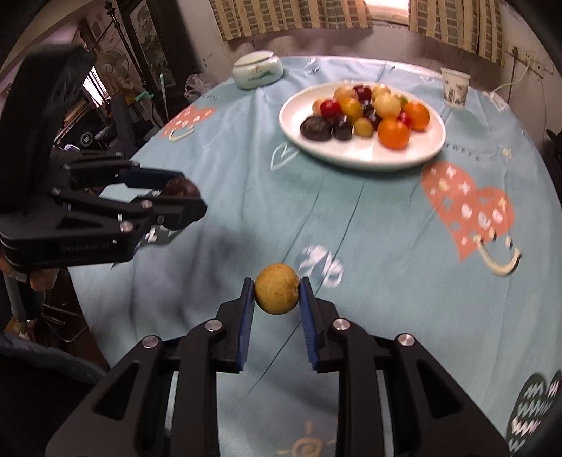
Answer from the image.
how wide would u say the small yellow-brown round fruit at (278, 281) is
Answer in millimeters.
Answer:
23 millimeters
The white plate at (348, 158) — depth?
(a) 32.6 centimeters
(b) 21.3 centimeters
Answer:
(b)
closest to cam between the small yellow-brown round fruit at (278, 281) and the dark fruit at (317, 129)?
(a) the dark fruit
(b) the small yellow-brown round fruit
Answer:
(b)
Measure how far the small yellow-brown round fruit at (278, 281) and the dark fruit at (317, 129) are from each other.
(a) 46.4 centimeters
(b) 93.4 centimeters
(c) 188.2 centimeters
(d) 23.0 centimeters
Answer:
(d)
